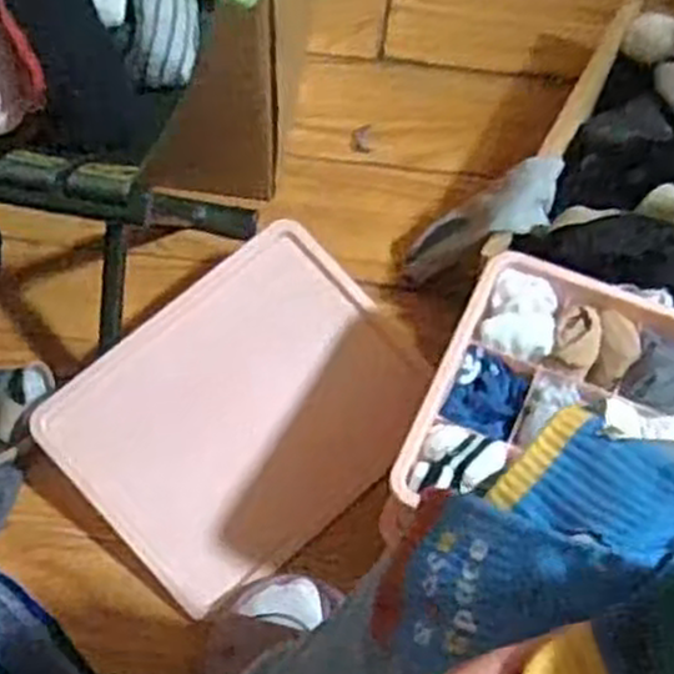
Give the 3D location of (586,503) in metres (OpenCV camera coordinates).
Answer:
(0.103, 0.070, 0.409)

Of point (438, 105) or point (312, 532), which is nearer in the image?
point (312, 532)

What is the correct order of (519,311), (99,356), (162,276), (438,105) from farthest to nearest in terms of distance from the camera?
(438,105), (162,276), (99,356), (519,311)

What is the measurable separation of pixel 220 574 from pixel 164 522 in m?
0.064

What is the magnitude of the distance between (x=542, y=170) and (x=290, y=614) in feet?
1.484

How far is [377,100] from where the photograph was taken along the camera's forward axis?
109.3cm

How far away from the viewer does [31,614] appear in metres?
0.626

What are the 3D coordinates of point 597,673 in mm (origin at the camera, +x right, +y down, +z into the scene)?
(93, 120, 346)

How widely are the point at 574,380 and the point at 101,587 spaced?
0.411 metres

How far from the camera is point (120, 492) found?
80.0cm

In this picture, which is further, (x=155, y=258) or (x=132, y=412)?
(x=155, y=258)

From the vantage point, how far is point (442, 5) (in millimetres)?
1167

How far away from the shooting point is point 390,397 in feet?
2.932

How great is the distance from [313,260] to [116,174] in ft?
0.975

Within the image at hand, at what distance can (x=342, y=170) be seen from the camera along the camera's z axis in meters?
1.038

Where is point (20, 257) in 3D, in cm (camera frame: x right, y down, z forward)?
(-30.2, -7.4, 93.2)

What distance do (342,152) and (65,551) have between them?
50.3 cm

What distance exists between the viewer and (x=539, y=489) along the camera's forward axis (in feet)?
1.378

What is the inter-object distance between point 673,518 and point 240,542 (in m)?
0.470

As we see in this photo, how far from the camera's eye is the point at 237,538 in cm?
80.3

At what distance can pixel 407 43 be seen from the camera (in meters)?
1.137

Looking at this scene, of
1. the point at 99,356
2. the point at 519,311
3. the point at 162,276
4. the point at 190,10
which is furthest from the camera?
the point at 162,276
